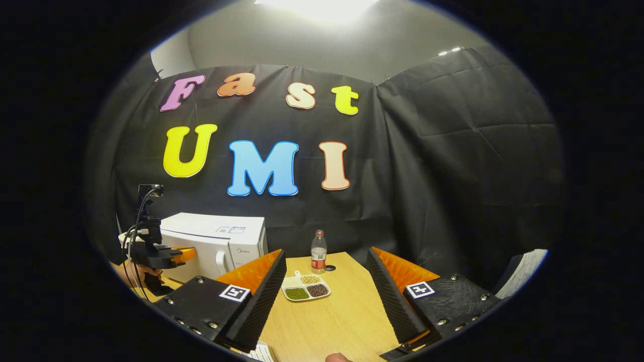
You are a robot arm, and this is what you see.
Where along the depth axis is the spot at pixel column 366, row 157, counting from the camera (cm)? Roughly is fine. 94
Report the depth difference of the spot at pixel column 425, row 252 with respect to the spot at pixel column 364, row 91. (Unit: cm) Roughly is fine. -36
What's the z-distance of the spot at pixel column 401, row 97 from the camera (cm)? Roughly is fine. 82
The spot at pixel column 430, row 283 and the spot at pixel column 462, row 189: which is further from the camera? spot at pixel column 462, row 189
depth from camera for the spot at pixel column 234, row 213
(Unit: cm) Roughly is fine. 68
